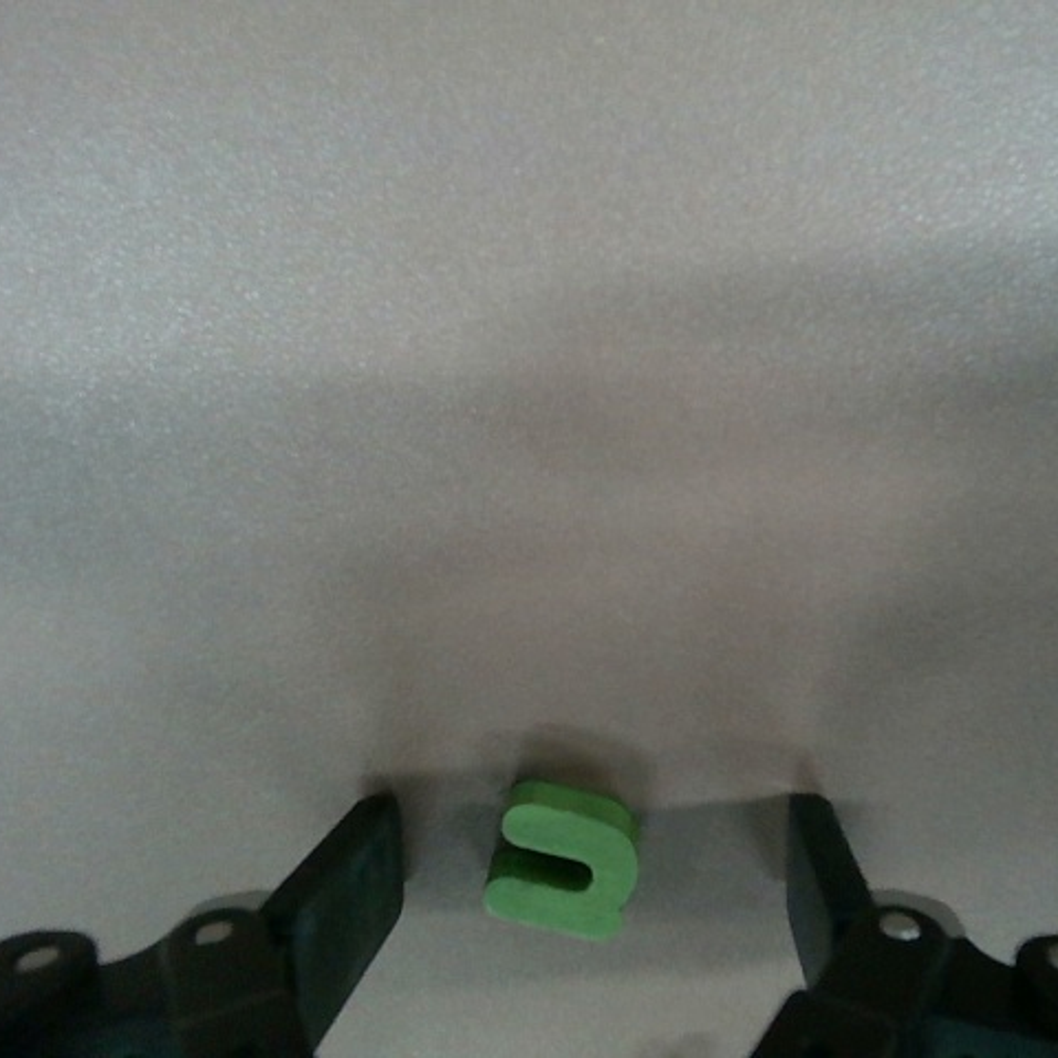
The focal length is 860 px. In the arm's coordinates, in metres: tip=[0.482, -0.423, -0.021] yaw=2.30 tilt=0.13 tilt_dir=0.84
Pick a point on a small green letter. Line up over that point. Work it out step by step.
Small green letter: at (563, 858)
Where the gripper would land: (592, 861)
Offset right in the image: about -0.004 m
Offset up in the image: about 0.008 m
Image right, in the arm's axes = (cos(yaw), sin(yaw)) = (cos(2.30), sin(2.30)) = (-0.666, 0.746)
Image up, in the arm's axes = (-sin(yaw), cos(yaw)) = (-0.746, -0.666)
Move = offset right * image right + offset up * image up = -0.004 * (-0.666, 0.746) + 0.008 * (-0.746, -0.666) = (-0.003, -0.008) m
New position = tip + move = (0.482, -0.423) + (-0.003, -0.008) = (0.479, -0.431) m
Length of the move = sqrt((-0.003)^2 + (-0.008)^2) = 0.009 m
Lined up already (within 0.02 m)? 0.009 < 0.02, so yes
